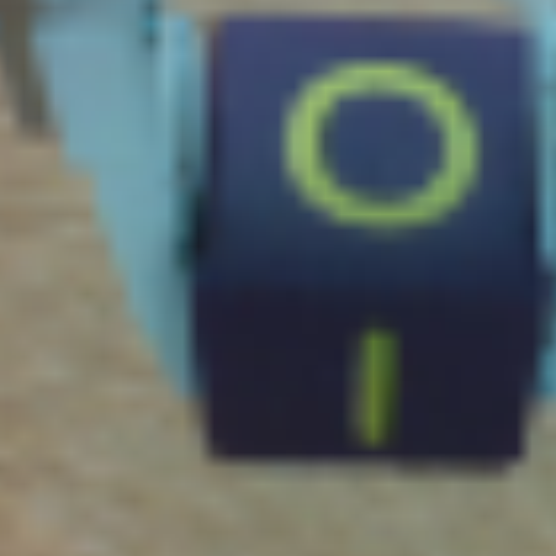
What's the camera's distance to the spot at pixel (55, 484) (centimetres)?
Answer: Around 27.7 centimetres.
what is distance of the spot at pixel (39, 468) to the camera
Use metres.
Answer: Somewhere near 0.278 metres.
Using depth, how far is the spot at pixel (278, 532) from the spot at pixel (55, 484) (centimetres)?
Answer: Approximately 3.7 centimetres.
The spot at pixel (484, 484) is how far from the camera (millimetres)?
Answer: 287 millimetres.
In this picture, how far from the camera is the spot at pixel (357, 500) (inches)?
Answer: Its depth is about 11.1 inches.
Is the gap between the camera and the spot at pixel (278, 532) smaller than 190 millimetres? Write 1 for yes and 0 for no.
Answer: 0
